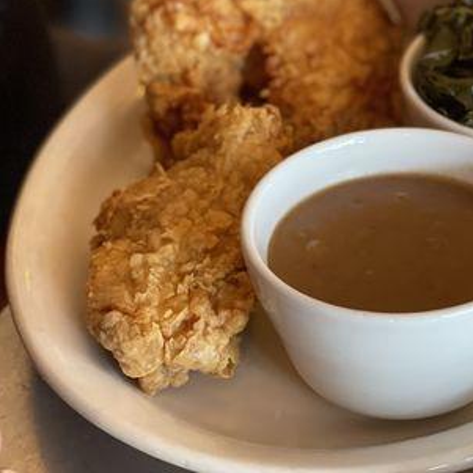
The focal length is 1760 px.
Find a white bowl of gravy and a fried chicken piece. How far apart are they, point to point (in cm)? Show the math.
White bowl of gravy: pixel (401, 264), depth ≈ 56.5 cm
Fried chicken piece: pixel (181, 253), depth ≈ 58.0 cm
Difference in the image plane ≈ 7.2 cm
Depth difference = 58.0 - 56.5 = 1.5 cm
Straight-line distance = sqrt(difference in the image plane^2 + depth difference^2) = sqrt(7.2^2 + 1.5^2) = 7.4 cm
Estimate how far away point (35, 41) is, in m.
0.704
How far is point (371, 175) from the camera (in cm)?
60.5
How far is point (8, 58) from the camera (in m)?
0.686
